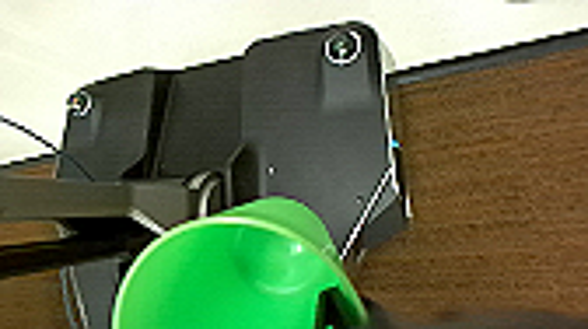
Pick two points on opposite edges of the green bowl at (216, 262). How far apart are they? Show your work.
Real size: about 8.5 cm
Endpoints: (134, 262), (341, 262)
Apparent size = 341 - 134 = 207 px
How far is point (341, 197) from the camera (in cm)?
42.9
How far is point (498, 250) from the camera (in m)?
0.626
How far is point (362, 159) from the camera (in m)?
0.434
